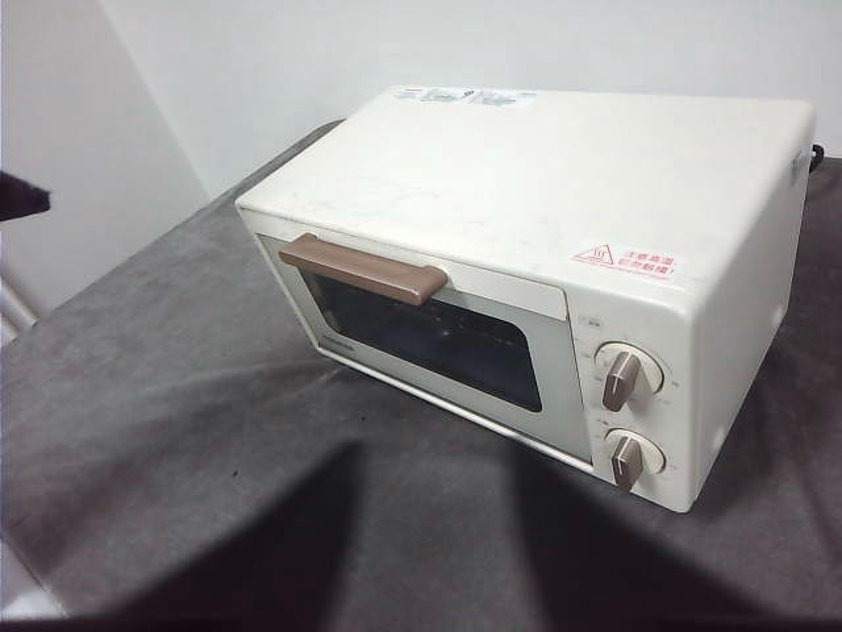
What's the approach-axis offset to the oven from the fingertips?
19.6 cm
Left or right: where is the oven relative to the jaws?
right
